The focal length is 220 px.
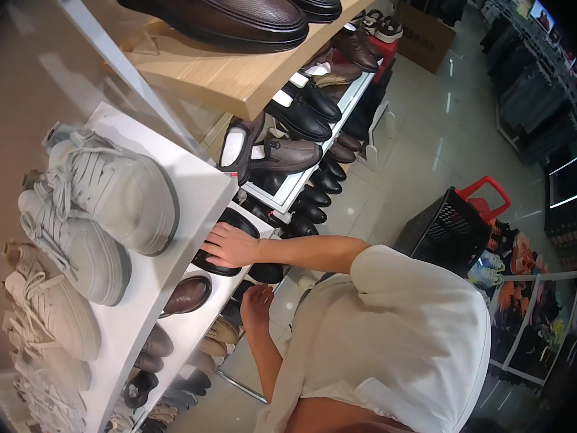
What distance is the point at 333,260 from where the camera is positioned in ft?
1.299

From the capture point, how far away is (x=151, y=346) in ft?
1.695

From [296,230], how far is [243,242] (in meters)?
0.644

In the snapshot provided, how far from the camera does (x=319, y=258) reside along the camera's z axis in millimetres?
416

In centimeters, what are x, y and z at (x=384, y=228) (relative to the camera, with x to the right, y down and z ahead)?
(65.9, 8.3, 142.6)

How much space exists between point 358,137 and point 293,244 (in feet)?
3.274

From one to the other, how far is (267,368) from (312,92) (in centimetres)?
76.8

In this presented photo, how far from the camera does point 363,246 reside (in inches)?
15.67

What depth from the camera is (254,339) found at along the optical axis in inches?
17.71

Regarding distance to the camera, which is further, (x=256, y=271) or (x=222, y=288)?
(x=256, y=271)

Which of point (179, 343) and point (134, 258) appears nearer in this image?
point (134, 258)

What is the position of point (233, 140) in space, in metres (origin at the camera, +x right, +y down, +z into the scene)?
(-0.135, -0.189, 0.517)

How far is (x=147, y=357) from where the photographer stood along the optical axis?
513mm

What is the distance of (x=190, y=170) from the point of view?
0.791 feet

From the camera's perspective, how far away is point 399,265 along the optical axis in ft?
0.899

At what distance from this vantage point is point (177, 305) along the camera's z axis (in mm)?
531

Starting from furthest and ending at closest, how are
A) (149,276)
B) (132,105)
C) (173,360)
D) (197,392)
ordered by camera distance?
(197,392) > (173,360) > (132,105) > (149,276)

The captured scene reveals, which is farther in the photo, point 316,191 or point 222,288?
point 316,191

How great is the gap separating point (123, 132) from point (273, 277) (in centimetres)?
88.5

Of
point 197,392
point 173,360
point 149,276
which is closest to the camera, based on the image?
point 149,276

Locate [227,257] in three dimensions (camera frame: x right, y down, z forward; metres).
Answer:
(-0.131, 0.090, 0.466)

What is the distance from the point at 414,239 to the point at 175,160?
1.172 m

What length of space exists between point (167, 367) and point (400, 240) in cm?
140.3
